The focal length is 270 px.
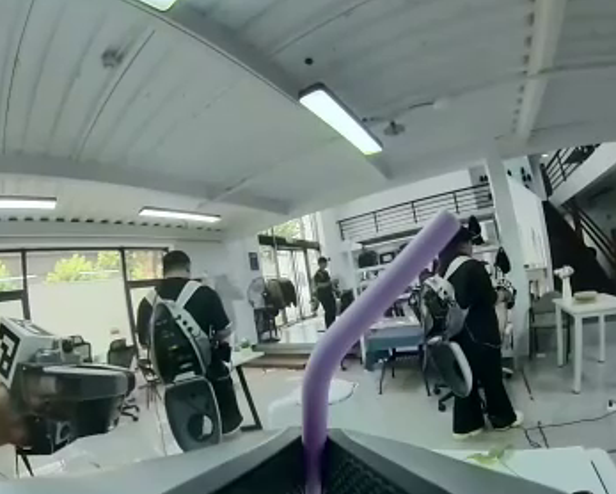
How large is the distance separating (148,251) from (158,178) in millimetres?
2360

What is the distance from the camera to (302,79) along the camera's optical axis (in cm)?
201.6

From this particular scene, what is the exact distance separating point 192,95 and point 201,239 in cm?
377.3

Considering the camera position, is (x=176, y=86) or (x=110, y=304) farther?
(x=110, y=304)

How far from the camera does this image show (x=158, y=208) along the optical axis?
3.236 meters

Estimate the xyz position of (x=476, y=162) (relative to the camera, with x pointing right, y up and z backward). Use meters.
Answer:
(2.219, 1.208, -3.252)

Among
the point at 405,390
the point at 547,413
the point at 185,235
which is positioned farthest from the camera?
the point at 185,235

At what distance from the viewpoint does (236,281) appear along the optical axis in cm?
565.2

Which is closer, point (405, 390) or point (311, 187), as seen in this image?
point (405, 390)

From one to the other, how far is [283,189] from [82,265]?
11.885 ft

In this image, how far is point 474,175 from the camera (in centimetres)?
808.4

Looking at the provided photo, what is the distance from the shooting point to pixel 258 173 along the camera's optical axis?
3.494 meters

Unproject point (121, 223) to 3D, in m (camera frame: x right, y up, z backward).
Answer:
(-3.255, 0.526, -4.295)

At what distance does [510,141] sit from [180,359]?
421.0 centimetres

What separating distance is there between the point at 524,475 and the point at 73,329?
5.396 m

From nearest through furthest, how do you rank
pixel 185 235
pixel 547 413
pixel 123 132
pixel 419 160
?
1. pixel 547 413
2. pixel 123 132
3. pixel 419 160
4. pixel 185 235

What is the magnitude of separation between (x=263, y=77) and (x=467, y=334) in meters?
2.140

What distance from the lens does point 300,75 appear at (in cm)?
197.8

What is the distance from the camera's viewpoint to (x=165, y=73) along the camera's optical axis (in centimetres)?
166.6

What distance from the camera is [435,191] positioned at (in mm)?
8124

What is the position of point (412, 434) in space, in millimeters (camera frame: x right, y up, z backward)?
(809, -1413, -1647)

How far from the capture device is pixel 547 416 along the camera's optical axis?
132.4cm

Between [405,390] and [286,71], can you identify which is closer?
[286,71]
